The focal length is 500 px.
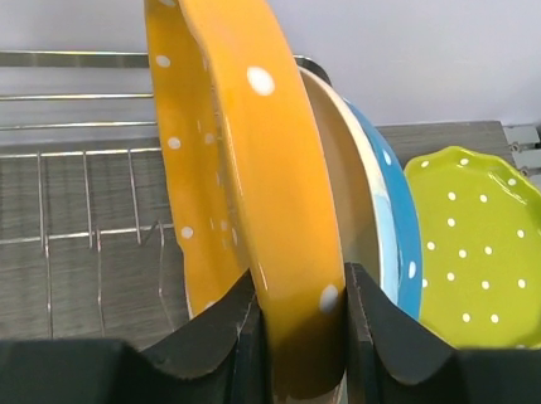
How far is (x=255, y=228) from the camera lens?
103mm

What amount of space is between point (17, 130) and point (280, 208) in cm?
31.6

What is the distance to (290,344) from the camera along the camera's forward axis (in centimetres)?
10.9

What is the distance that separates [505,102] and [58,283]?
425mm

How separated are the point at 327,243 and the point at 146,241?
28.5cm

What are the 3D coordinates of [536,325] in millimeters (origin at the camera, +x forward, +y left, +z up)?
(409, -234, -109)

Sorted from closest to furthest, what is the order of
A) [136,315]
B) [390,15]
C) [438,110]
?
1. [390,15]
2. [136,315]
3. [438,110]

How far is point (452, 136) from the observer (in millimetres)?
479

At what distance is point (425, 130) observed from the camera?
47.4 cm

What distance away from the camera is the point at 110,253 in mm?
366

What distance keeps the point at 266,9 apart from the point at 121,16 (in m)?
0.19

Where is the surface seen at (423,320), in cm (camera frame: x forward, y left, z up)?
(39.1, -12.5, -9.7)

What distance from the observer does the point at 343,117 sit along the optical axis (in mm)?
205

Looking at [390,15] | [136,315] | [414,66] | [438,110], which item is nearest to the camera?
[390,15]

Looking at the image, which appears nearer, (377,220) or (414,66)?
(377,220)

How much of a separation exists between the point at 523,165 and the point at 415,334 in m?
0.50

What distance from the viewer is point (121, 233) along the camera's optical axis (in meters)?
0.37

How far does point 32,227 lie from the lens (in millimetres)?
360

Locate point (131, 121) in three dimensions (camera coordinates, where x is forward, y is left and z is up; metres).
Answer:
(0.381, 0.102, 0.060)

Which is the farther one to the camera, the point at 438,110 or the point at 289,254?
the point at 438,110

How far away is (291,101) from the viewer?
0.11 m

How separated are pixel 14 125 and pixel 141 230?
11.1cm

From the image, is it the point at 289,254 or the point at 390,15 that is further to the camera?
the point at 390,15
